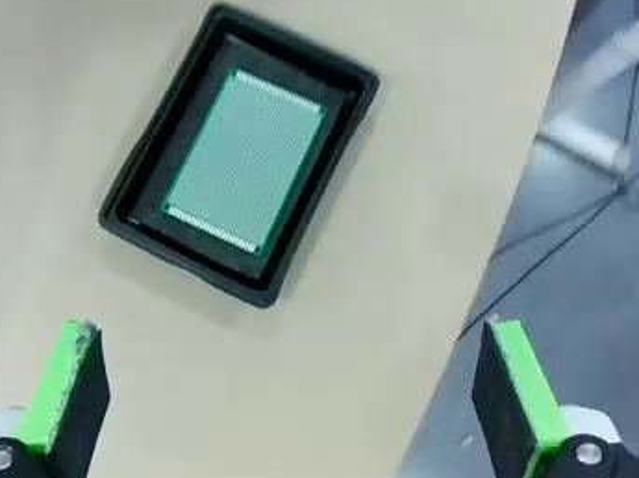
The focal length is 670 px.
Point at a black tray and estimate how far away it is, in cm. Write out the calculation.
Location: (319, 93)
Endpoints: (181, 267), (296, 36)
Size in pixels = √((296 − 181)² + (267 − 36)²) = 258 px
Real size ≈ 18.8 cm
Depth = focal length × real size / size in pixels = 670 × 18.8 / 258 = 48.8 cm
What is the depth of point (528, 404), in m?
0.101
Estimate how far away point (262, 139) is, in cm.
49.5
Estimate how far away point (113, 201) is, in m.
0.469
